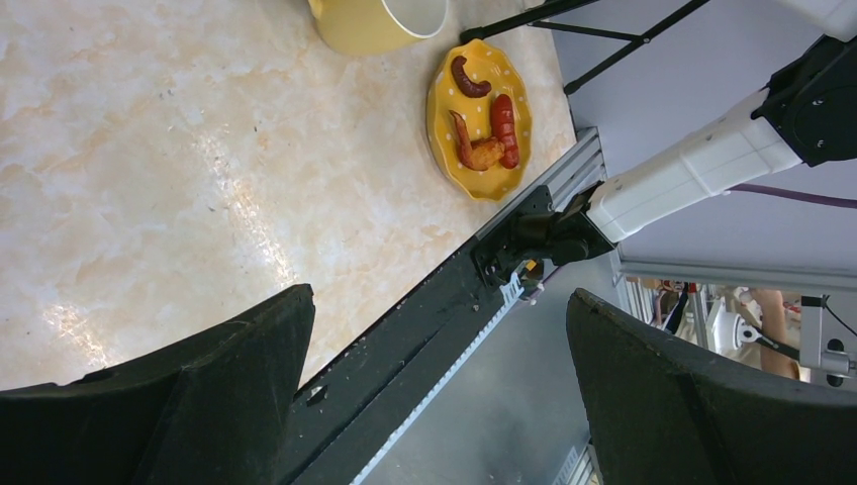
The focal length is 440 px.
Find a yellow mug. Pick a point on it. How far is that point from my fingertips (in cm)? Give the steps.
Where the fingertips would meet: at (435, 299), depth ≈ 14.9 cm
Yellow mug: at (374, 20), depth ≈ 34.0 cm
Ahead = object depth - fingertip depth = 34.0 - 14.9 = 19.1 cm
Right of the fingertips ≈ -4.8 cm
Down from the fingertips ≈ -19.3 cm
Distance = √(ahead² + right² + down²) = √(19.1² + (-4.8)² + (-19.3)²) = 27.6 cm
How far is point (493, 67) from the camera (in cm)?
55.6
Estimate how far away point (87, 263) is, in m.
0.28
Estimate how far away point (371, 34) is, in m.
0.36
